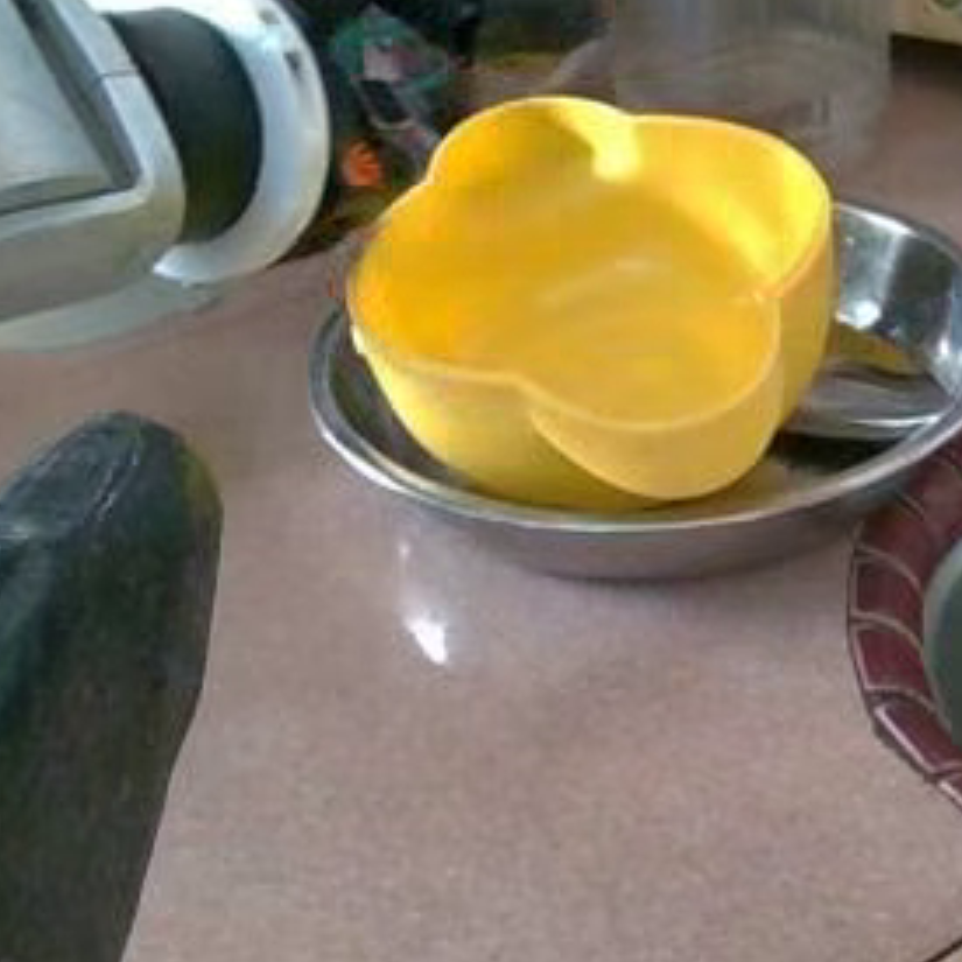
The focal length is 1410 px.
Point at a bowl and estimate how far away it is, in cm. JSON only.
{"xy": [596, 302], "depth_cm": 35.2}
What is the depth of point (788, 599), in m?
0.29
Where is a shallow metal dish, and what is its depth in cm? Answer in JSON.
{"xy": [914, 288], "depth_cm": 35.6}
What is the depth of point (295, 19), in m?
0.29
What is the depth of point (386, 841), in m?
0.25
